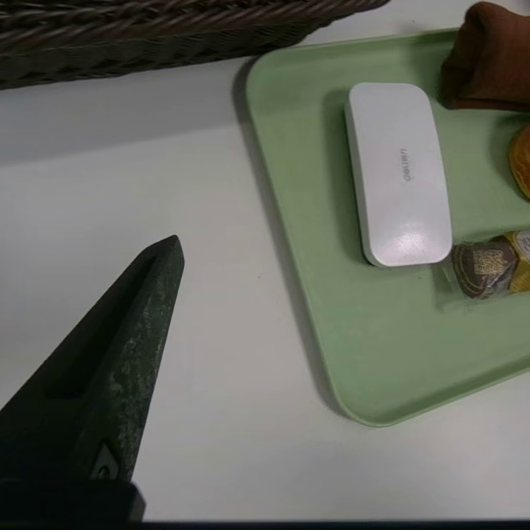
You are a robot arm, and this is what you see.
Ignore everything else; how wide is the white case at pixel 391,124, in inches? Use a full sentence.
Width-wise, the white case at pixel 391,124 comes in at 2.5 inches.

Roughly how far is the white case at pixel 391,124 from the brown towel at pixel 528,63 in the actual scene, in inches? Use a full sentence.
The distance from the white case at pixel 391,124 to the brown towel at pixel 528,63 is 4.1 inches.

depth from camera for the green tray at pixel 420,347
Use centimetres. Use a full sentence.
The estimated depth of the green tray at pixel 420,347 from the camera is 33.2 centimetres.

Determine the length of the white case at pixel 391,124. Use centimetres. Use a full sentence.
The object referred to as the white case at pixel 391,124 is roughly 13.0 centimetres long.

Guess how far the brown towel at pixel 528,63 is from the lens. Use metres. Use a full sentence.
Measured from the camera, the brown towel at pixel 528,63 is 0.326 metres away.

